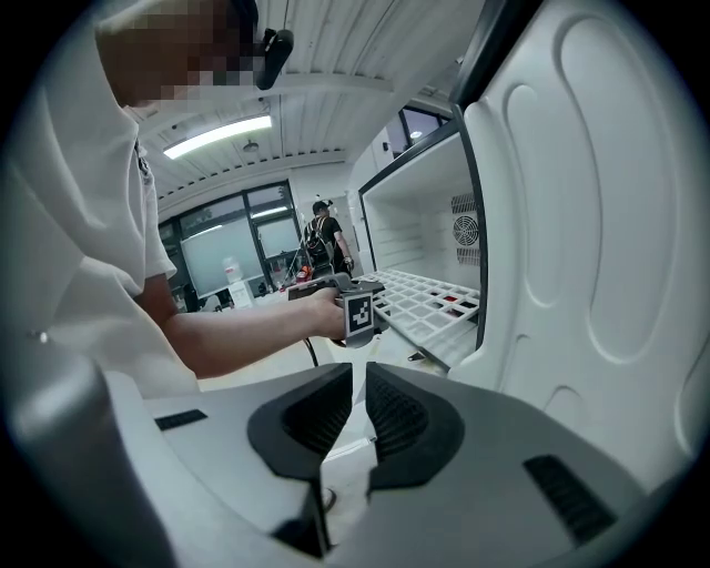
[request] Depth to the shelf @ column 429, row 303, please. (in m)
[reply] 0.24 metres.
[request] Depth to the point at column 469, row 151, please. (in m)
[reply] 0.11 metres.
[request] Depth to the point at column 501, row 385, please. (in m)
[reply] 0.13 metres.
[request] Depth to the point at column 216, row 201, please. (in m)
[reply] 2.54 metres.
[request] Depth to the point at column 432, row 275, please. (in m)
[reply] 0.57 metres.
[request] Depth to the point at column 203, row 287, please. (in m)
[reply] 2.69 metres.
